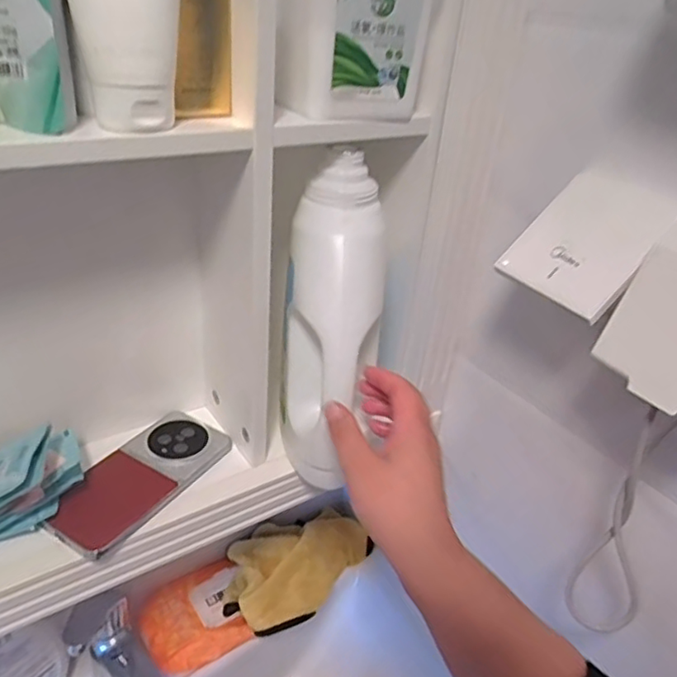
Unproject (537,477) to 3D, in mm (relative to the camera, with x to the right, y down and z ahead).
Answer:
(194, 136, 575)

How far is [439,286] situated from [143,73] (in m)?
0.323

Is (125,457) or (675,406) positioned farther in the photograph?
(125,457)

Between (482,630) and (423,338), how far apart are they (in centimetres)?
29.2

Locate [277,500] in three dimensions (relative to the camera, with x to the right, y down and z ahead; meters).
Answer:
(-0.057, 0.154, 0.558)

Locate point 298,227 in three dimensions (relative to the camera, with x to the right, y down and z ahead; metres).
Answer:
(-0.033, -0.092, 0.486)

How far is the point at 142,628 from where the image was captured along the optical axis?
2.317 feet

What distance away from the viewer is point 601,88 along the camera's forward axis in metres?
0.421

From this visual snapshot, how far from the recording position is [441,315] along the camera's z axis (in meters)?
0.581

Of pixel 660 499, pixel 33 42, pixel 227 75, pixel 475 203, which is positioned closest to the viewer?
pixel 33 42

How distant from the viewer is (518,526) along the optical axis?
0.614m

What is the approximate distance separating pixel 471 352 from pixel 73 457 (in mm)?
379

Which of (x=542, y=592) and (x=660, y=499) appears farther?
(x=542, y=592)

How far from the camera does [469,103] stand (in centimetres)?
48.0

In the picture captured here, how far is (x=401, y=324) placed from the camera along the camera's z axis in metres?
0.585

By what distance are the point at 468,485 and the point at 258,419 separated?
265 mm

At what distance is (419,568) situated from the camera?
37.7 cm

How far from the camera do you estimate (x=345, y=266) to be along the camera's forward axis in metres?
0.472

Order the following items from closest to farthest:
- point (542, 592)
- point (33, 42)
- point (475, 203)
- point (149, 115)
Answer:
point (33, 42) < point (149, 115) < point (475, 203) < point (542, 592)

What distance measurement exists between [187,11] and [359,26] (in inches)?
4.52

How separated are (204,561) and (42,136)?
62.4 cm

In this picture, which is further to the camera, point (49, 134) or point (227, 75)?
point (227, 75)

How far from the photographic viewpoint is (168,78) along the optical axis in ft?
1.178
